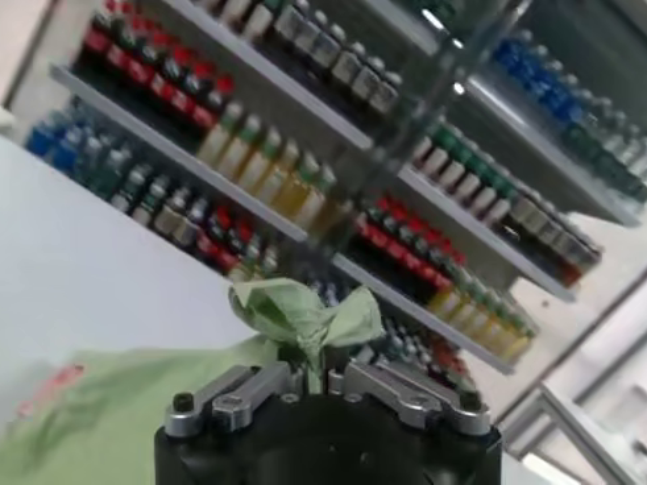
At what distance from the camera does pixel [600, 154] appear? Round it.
About 157 cm.
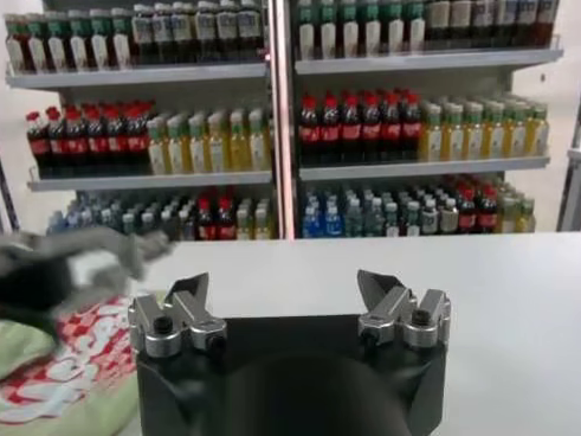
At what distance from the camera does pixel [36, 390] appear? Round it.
About 31 cm.
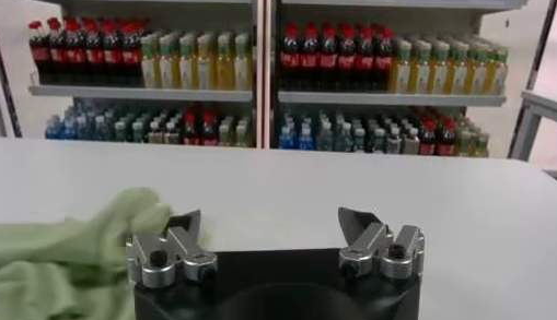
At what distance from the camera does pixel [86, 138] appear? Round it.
About 148 cm.
